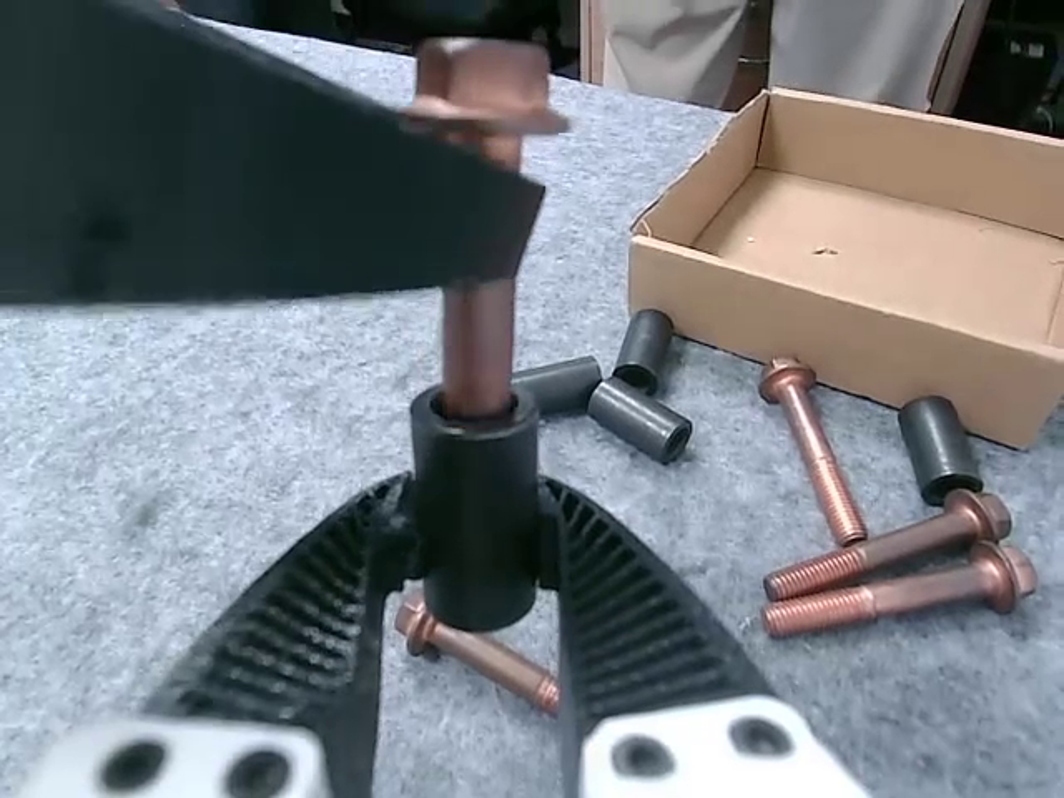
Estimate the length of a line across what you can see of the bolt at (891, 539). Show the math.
True span ~ 6.8 cm
Opposite edges: (770, 574), (1005, 507)
Apparent span = sqrt((1005 - 770)**2 + (574 - 507)**2) = 244 px
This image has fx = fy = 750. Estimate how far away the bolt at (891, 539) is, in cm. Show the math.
Distance from the camera = focal length * true span / apparent span = 750 * 6.8 / 244 = 20.9 cm
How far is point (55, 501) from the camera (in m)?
0.280
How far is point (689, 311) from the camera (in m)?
0.293
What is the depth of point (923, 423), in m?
0.249
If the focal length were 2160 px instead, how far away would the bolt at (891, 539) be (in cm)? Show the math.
Distance from the camera = focal length * true span / apparent span = 2160 * 6.8 / 244 = 60.2 cm
